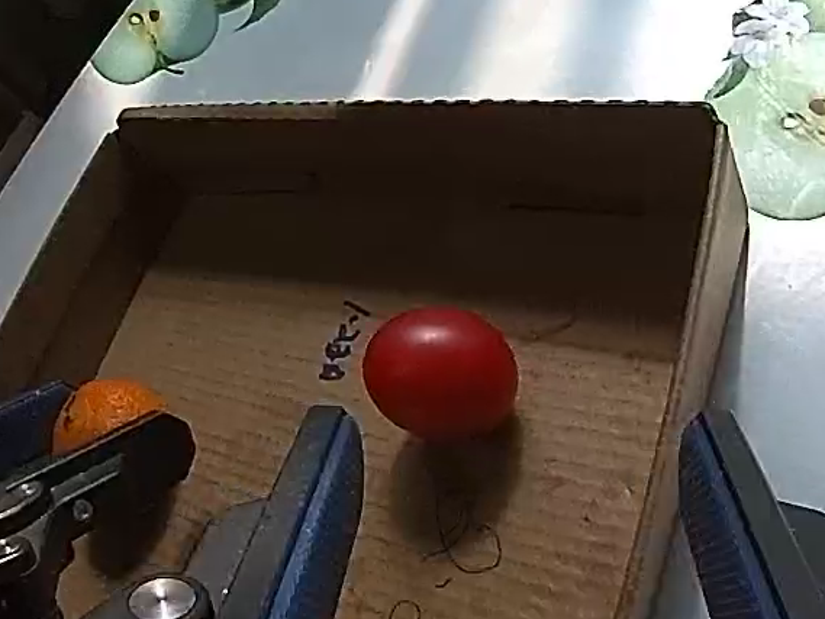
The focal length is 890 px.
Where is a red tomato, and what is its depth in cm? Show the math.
Position in the image: (442, 377)
Edges: (363, 373), (516, 373)
Span in the image = 516 - 363 = 153 px
Actual span ≈ 3.3 cm
Depth = focal length · actual span / span in the image = 890 · 3.3 / 153 = 19.2 cm
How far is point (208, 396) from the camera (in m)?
0.235
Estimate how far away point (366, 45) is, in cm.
30.1
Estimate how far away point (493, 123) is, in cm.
20.5
